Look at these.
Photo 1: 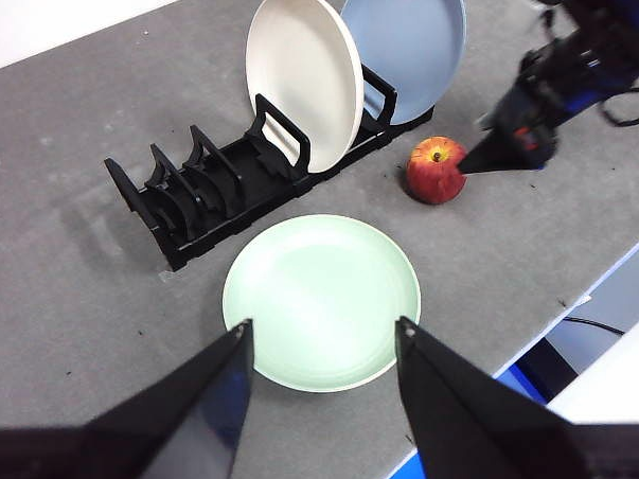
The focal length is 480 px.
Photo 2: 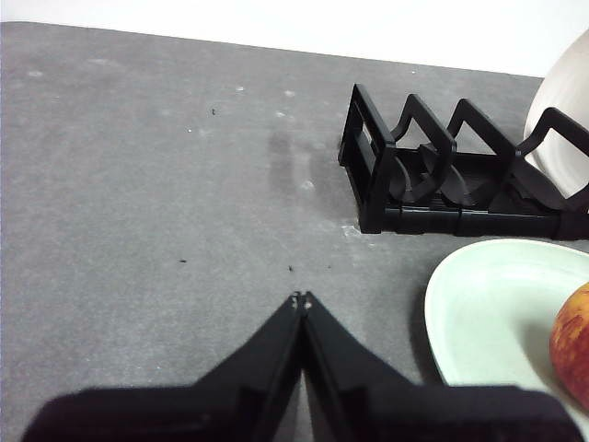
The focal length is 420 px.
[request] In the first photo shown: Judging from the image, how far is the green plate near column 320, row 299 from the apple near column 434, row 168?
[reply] About 19.3 cm apart.
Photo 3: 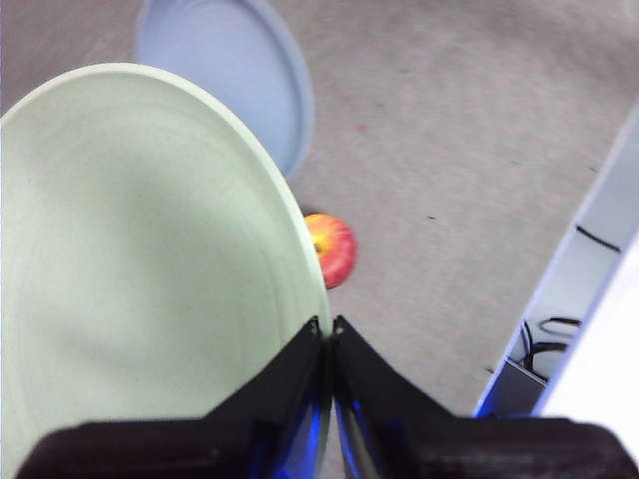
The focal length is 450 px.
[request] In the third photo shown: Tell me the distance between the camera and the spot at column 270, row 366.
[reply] That's 9.9 cm.
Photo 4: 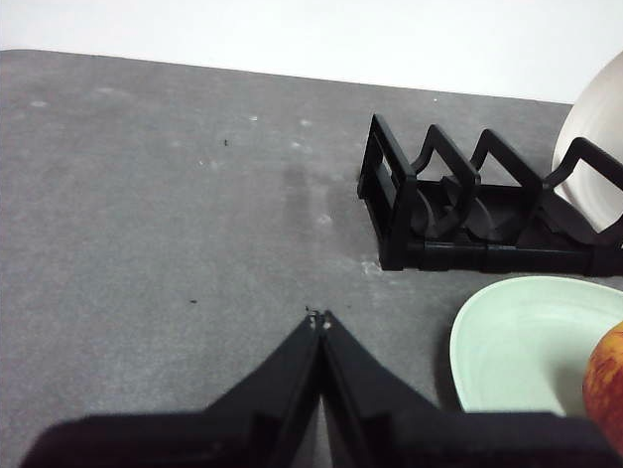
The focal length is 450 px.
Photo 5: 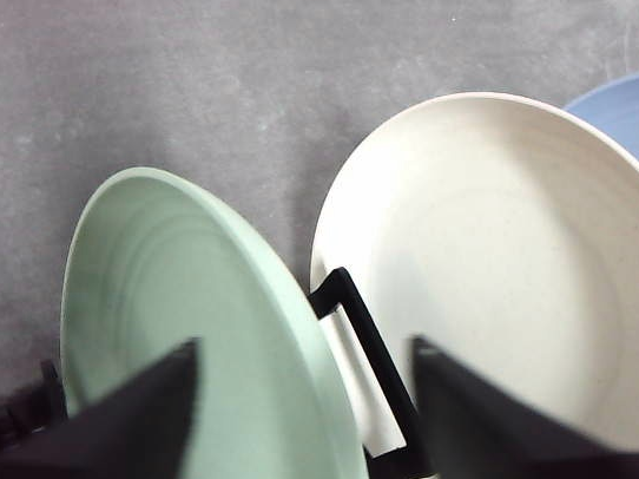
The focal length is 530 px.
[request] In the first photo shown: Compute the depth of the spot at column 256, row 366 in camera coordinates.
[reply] Its depth is about 45.5 cm.
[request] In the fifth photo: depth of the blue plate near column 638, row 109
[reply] I'd estimate 32.8 cm.
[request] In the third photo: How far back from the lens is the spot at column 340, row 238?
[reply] Somewhere near 42.3 cm.
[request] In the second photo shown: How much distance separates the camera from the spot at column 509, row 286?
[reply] 29.5 cm or so.
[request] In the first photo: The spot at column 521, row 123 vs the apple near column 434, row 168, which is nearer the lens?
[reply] The spot at column 521, row 123 sits closer.
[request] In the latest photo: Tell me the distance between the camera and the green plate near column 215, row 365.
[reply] Depth: 19.3 cm.
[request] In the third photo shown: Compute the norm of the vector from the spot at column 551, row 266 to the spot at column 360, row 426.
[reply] That's roughly 44.8 cm.
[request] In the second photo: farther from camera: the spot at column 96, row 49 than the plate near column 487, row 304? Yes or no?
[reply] Yes.
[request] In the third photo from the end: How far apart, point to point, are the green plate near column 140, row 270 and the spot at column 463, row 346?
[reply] 35.4 cm
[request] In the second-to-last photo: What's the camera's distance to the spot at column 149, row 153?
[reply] 44.2 cm from the camera.
